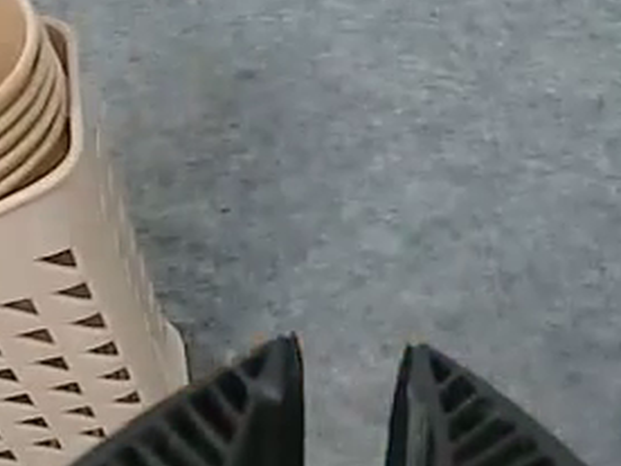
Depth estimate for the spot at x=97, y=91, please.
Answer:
about 50 cm
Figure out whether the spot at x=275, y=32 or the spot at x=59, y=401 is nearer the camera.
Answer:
the spot at x=59, y=401
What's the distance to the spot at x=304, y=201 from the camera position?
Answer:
about 45 cm
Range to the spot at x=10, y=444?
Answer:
about 34 cm
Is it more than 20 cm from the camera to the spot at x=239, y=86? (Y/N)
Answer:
Y
